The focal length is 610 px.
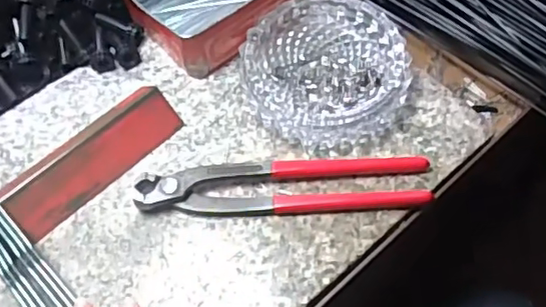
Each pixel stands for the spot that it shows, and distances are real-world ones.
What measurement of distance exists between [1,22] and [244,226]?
0.872ft

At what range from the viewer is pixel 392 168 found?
0.423m

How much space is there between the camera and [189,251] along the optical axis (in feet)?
1.335

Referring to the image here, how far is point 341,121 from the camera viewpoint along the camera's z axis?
429mm

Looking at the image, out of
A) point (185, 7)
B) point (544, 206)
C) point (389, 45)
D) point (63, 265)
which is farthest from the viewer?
point (544, 206)

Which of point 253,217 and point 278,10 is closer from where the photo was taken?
point 253,217

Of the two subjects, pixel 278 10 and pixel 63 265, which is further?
pixel 278 10

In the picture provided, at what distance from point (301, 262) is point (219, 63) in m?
0.169

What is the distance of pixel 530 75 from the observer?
1.488ft

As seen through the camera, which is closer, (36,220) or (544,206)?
(36,220)

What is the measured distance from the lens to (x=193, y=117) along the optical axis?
0.458 metres

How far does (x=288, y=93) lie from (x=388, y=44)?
3.38 inches

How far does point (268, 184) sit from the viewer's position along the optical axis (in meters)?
0.426

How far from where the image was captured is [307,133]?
1.429 feet

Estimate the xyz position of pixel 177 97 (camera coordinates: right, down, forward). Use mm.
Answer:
(-72, -43, 466)

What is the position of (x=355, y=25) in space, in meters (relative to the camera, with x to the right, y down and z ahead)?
(0.065, -0.101, 0.474)

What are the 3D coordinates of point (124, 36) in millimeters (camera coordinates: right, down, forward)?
(-116, -93, 485)

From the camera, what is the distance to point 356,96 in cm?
44.3

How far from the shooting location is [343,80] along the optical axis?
454 millimetres

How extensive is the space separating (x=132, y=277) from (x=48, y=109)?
15.4cm

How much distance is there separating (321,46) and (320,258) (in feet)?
0.555

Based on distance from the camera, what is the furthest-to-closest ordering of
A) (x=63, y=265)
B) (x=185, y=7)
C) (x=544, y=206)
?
1. (x=544, y=206)
2. (x=185, y=7)
3. (x=63, y=265)

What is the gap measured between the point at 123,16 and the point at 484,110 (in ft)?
0.976
